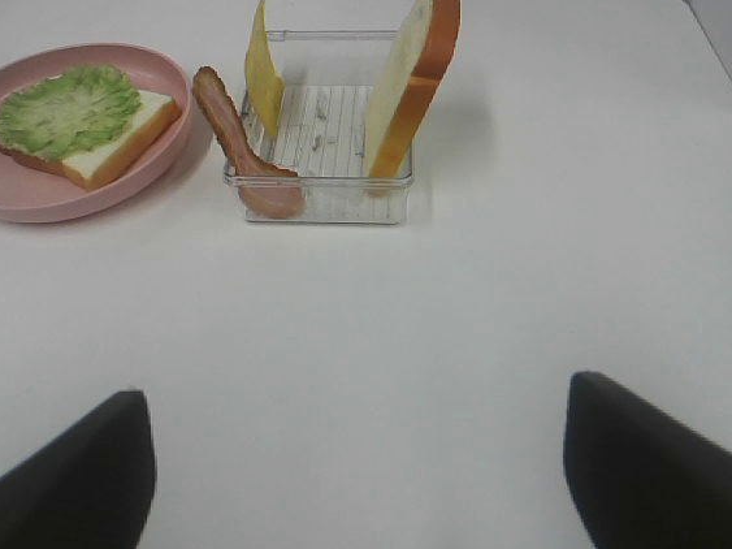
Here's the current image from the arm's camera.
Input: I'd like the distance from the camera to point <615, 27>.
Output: The camera is 0.628 m from point <615, 27>.
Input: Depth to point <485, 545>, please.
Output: 0.338 m from the camera.
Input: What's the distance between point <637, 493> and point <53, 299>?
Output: Estimated: 0.426 m.
